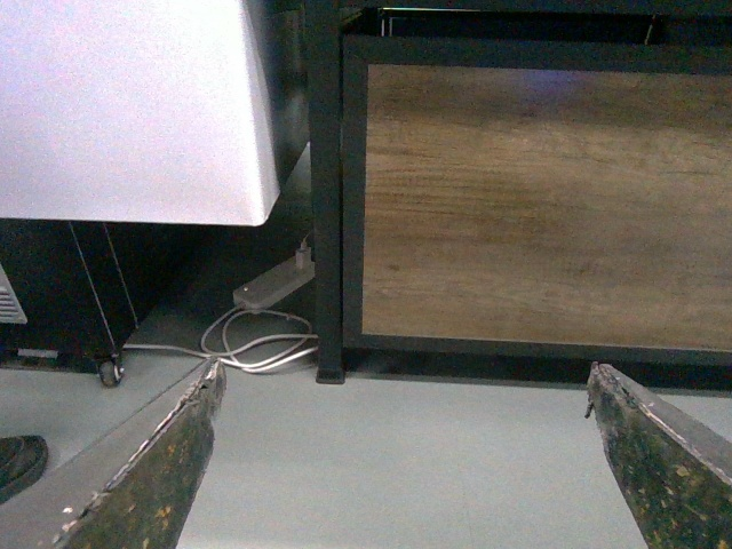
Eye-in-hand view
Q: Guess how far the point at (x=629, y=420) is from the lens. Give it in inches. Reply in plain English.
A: Estimated at 3.3 inches.
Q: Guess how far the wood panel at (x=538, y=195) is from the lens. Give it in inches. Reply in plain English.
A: Estimated at 23.4 inches.
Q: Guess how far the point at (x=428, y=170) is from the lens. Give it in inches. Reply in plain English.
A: Estimated at 23.1 inches.
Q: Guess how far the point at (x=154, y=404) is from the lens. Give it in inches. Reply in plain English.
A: Estimated at 3.1 inches.
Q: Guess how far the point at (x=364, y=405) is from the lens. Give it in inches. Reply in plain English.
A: Estimated at 30.6 inches.
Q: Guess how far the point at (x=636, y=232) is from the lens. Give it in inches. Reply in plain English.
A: Estimated at 24.4 inches.
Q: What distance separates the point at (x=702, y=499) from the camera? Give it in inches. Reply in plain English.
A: Close to 2.8 inches.
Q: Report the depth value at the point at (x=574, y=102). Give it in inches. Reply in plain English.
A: The depth is 21.0 inches.
